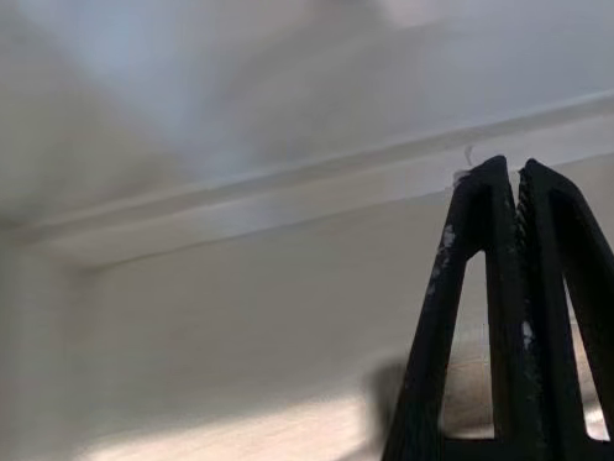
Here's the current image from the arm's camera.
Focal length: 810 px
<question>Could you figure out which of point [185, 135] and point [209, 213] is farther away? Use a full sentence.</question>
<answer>Between point [209, 213] and point [185, 135], the one that lies farther from the camera is point [209, 213].</answer>
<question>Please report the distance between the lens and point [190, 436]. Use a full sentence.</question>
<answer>Point [190, 436] has a depth from the camera of 17.3 inches.</answer>
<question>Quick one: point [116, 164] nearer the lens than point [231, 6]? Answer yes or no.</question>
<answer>No.</answer>
